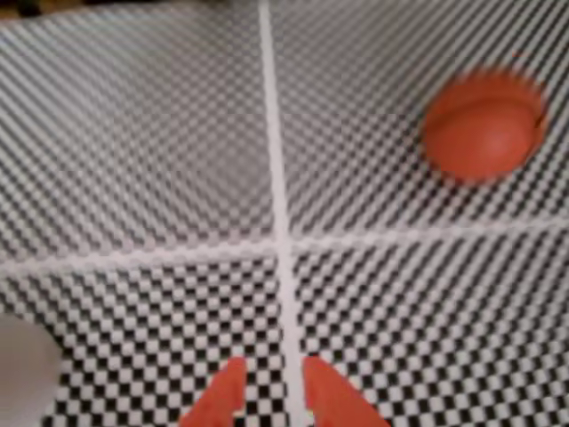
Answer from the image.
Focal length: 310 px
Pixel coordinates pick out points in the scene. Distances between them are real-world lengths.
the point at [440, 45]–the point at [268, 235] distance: 0.21 m
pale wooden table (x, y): not in this picture
